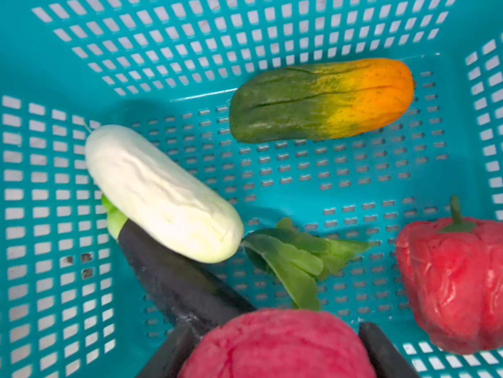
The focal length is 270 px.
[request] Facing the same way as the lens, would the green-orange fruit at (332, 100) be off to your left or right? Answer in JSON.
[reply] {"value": "right"}
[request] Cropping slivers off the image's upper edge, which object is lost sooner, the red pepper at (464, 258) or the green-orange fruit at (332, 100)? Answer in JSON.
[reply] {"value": "the green-orange fruit"}
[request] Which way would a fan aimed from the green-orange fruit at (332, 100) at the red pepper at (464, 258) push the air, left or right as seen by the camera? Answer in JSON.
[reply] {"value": "right"}
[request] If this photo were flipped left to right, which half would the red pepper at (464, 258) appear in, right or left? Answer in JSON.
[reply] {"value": "left"}
